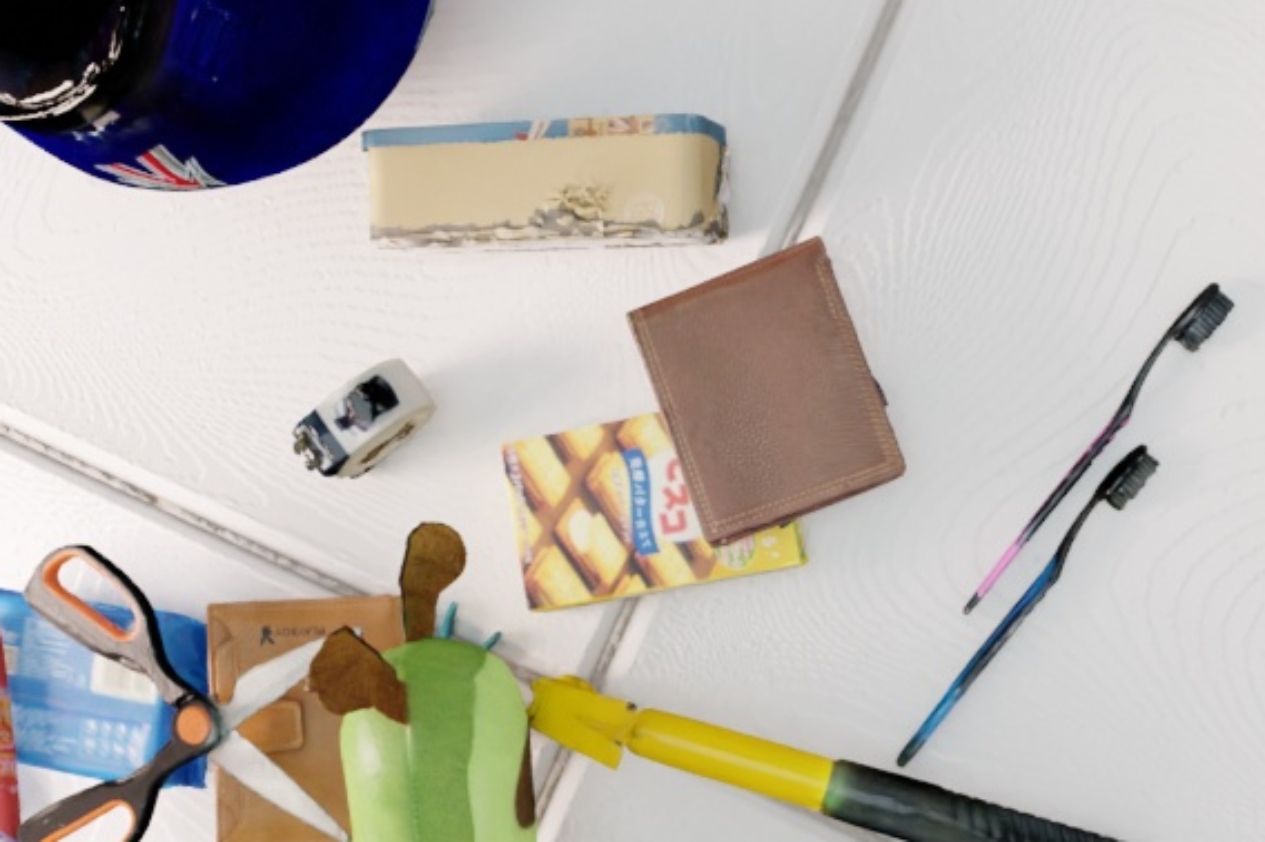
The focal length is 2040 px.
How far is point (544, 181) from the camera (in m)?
0.96
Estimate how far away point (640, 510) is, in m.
0.99
